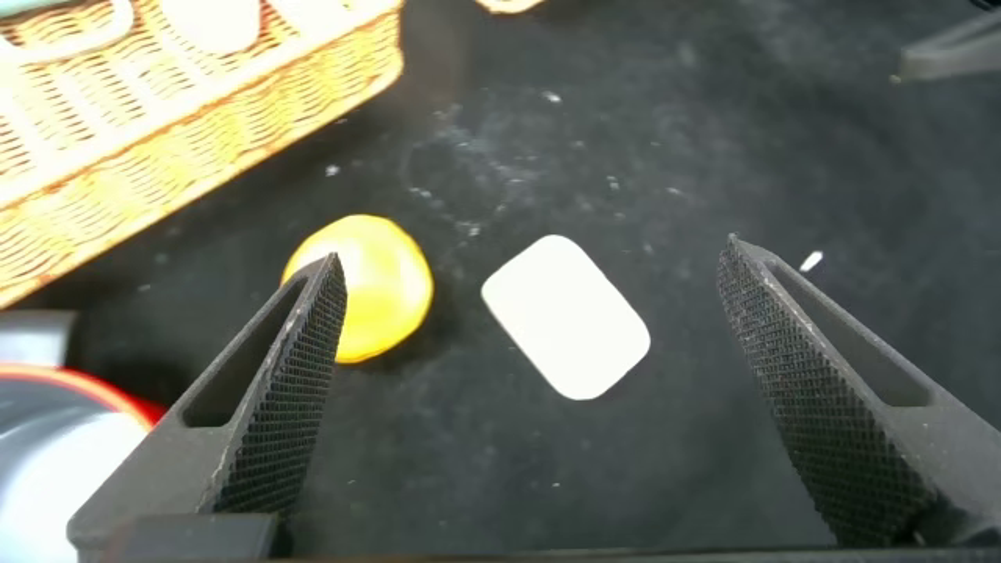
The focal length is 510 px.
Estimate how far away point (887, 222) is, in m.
0.365
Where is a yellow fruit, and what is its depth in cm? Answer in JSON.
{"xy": [387, 272], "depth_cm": 23.7}
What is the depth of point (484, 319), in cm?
28.7
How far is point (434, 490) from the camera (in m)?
0.251
